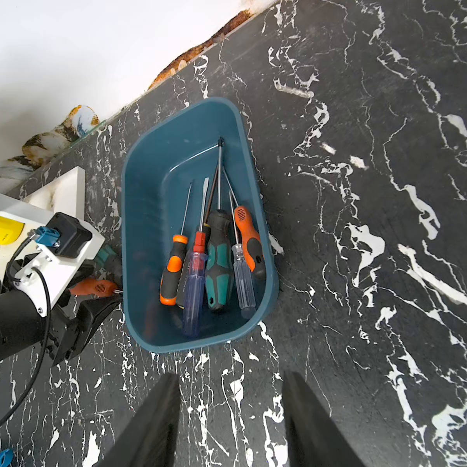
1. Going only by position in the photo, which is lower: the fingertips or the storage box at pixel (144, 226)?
The fingertips
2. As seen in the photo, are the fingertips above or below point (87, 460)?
Above
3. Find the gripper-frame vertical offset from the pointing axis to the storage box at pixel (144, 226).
Down by 5.3 cm
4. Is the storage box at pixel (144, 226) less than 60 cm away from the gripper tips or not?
Yes
